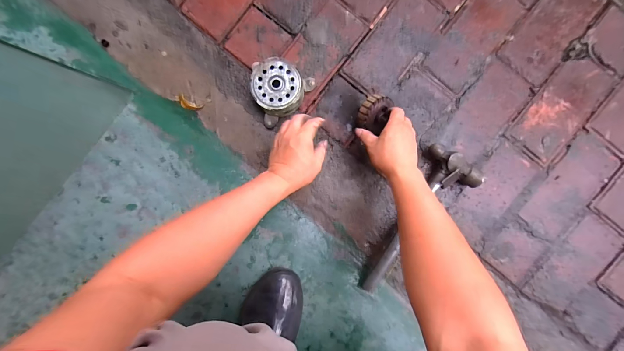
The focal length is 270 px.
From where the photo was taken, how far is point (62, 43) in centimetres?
58.6

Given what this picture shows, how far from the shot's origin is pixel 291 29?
574 mm

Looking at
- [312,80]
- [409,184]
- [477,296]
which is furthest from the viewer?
[312,80]

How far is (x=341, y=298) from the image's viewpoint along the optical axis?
0.550 metres

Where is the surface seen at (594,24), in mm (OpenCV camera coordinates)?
(587, -313, 555)

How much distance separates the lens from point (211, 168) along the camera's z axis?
0.561 m

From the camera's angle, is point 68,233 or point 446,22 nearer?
point 68,233

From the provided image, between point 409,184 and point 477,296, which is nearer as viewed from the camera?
point 477,296

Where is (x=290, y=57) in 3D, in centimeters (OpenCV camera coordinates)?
(-4.6, -25.1, 57.1)

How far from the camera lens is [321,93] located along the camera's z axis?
0.575 meters

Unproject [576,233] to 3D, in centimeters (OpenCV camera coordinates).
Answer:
(56.7, 12.5, 57.5)

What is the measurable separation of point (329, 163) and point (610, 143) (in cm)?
59.8

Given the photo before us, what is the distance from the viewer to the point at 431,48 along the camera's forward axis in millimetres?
565

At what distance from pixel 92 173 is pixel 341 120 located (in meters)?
0.499

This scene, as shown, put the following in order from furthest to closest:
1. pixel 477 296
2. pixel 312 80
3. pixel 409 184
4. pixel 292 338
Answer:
pixel 312 80, pixel 292 338, pixel 409 184, pixel 477 296

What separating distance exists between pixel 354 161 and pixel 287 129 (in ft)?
0.627

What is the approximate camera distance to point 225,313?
1.642 feet

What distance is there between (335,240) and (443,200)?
24.6 centimetres

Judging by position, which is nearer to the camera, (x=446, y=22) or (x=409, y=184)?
(x=409, y=184)

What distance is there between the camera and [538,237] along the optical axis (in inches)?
22.66

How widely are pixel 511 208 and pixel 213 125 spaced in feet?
2.181

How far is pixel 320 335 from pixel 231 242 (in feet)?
1.049

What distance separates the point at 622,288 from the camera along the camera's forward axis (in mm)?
580
